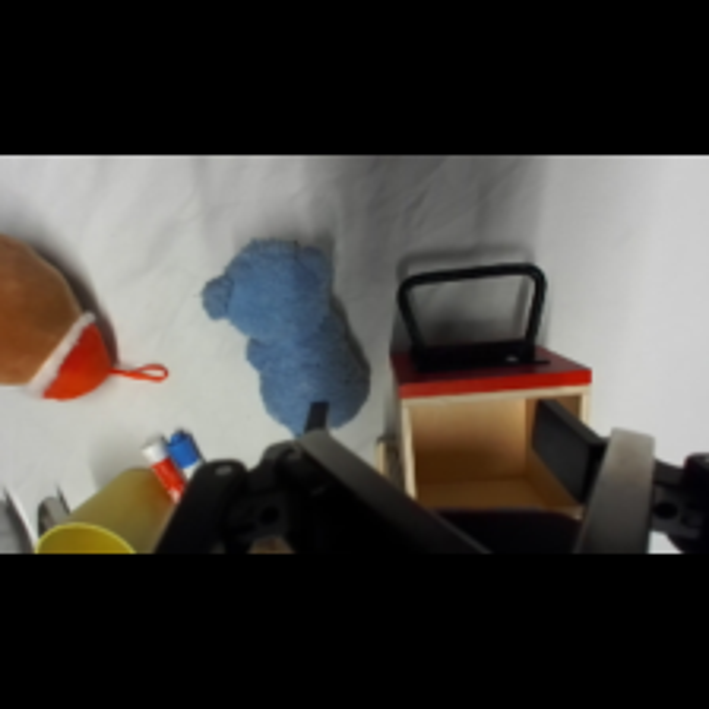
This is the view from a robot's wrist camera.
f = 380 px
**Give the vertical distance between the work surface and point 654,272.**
0.0 inches

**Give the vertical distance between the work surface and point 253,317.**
2.7 inches

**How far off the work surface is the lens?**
11.8 inches

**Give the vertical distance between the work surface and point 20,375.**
2.2 inches

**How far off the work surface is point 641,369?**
0.0 inches

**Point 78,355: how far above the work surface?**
1.5 inches

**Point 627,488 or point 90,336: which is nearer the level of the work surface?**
Point 90,336

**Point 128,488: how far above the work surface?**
1.2 inches

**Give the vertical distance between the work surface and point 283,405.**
1.9 inches

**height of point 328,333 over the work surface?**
1.5 inches

